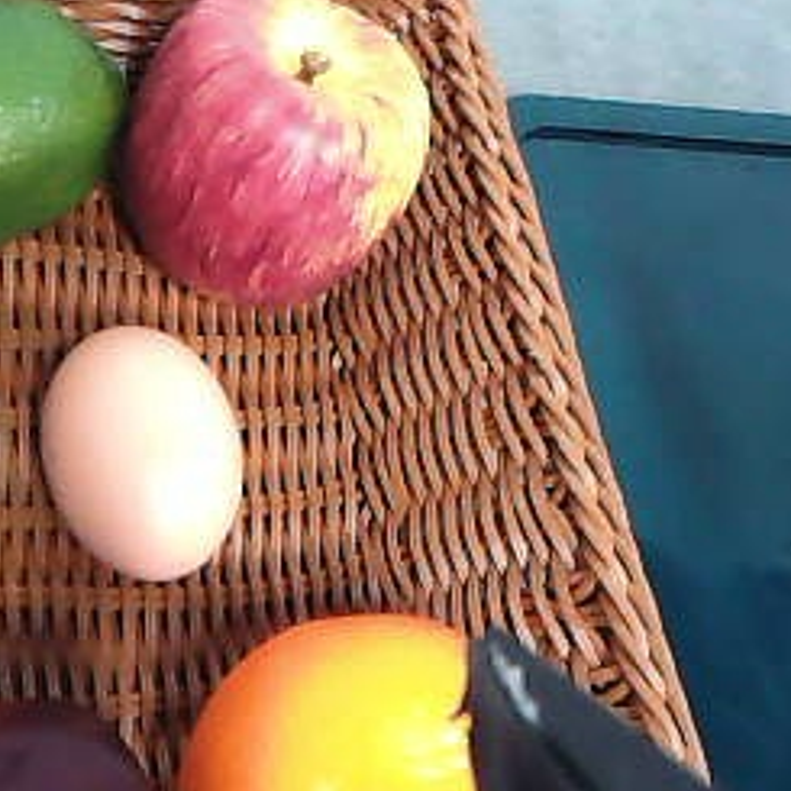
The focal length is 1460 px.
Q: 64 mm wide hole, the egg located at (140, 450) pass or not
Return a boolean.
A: true
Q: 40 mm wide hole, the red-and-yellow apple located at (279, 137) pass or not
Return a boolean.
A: false
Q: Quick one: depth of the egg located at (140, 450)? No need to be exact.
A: 311 mm
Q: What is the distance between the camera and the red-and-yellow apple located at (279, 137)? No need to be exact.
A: 324 mm
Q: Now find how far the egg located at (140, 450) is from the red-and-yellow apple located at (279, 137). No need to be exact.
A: 76 mm
